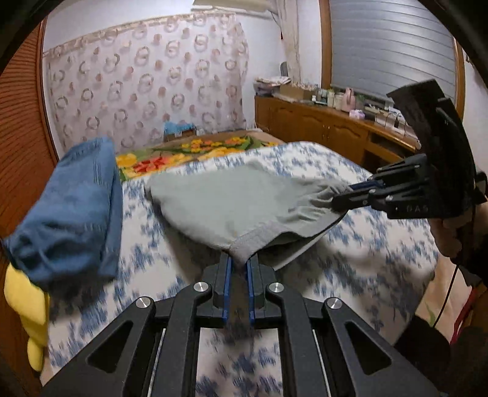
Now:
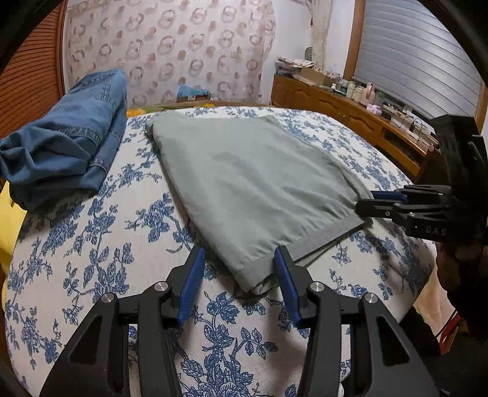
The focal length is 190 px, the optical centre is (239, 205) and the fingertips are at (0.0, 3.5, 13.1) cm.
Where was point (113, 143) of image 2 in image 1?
[117, 223]
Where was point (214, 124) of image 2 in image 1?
[206, 179]
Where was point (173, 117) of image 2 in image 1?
[167, 178]
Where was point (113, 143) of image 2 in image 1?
[117, 224]
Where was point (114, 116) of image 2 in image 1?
[111, 194]
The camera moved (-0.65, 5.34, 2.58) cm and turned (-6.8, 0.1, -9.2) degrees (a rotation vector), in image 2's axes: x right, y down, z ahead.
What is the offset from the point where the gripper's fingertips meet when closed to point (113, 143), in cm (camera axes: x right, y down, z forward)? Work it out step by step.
Match in image 1: (117, 223)
Lens distortion: too large to triangulate
Depth: about 19.8 cm
Right of the camera: about -16.4 cm
Down from the camera: about -8.1 cm
From the fingertips = (right, down, depth) - fingertips = (-16.4, -8.1, 19.8) - (0.0, 3.5, 13.1) = (-16.4, -11.6, 6.7) cm
Is that point where the fingertips would close? no
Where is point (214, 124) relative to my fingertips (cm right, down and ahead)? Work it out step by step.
Match in image 1: (206, 179)
Lens distortion: too large to triangulate
Depth: about 26.9 cm
Right of the camera: about -3.7 cm
Down from the camera: about -12.3 cm
From the fingertips = (right, down, depth) - fingertips = (-3.7, -12.3, 26.9) - (0.0, 3.5, 13.1) = (-3.7, -15.8, 13.8) cm
Is that point where the fingertips would close? no
